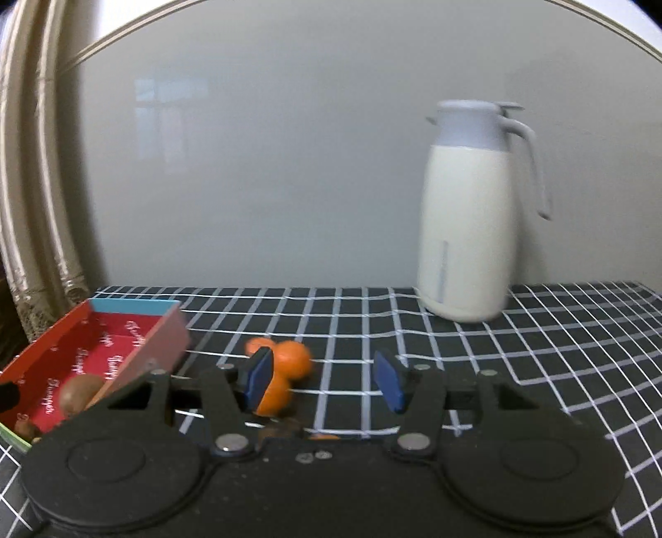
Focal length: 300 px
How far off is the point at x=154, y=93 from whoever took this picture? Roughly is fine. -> 42 cm
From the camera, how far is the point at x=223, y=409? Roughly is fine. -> 7 cm
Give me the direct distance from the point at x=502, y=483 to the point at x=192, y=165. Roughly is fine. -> 56 cm
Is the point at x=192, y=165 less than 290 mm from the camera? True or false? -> false
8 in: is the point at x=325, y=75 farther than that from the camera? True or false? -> true
